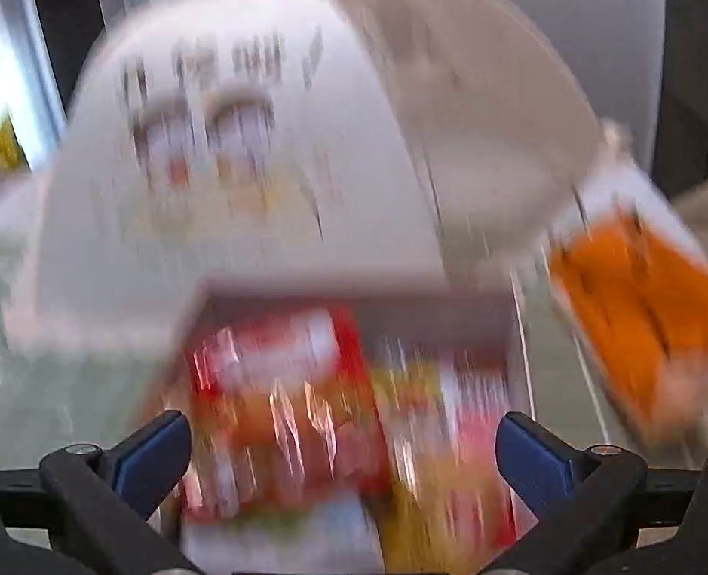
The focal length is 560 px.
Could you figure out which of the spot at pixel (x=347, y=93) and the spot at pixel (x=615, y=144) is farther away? That's the spot at pixel (x=615, y=144).
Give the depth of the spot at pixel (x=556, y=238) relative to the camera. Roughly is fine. Close to 486 mm.
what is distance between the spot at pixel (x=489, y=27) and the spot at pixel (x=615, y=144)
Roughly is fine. That's roughly 210 mm.
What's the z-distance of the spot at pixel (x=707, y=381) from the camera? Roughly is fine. 259 mm, roughly.
